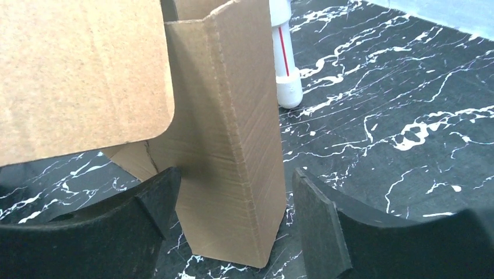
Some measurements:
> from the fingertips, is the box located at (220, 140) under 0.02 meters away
No.
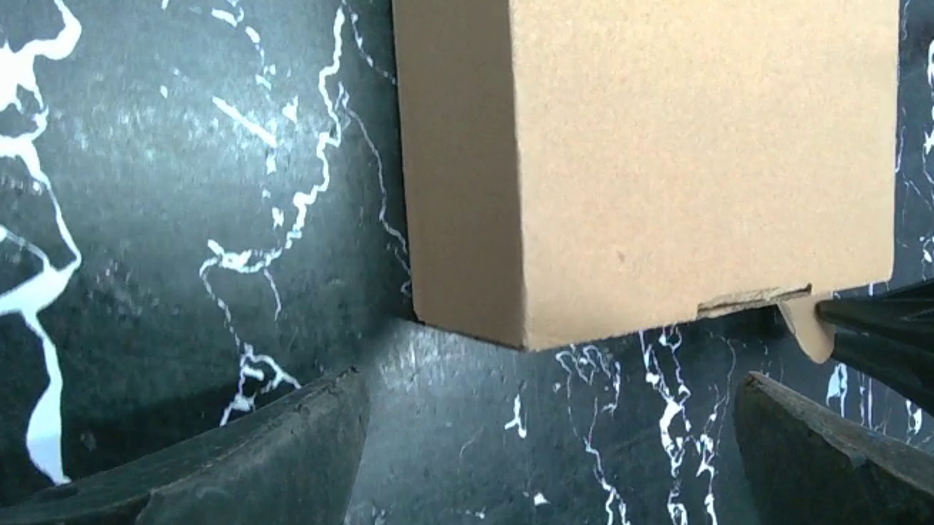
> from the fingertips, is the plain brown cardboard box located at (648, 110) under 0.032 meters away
No.
